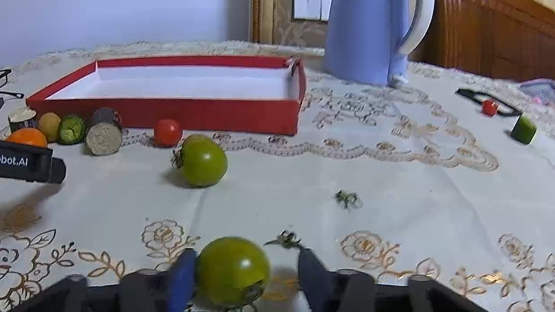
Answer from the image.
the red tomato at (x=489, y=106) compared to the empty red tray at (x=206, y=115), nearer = the empty red tray
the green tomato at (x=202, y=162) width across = 34 mm
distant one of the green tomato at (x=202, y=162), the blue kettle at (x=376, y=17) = the blue kettle
